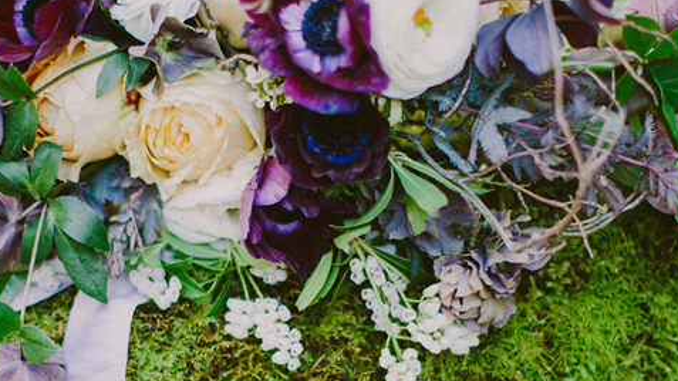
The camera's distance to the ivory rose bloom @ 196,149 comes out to 43.2 cm.
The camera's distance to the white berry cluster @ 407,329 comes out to 45.6 cm.
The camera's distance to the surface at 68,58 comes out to 44.6 cm.
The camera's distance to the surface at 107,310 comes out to 46.2 cm.
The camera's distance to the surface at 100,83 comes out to 43.4 cm.
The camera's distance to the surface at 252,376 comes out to 45.7 cm.
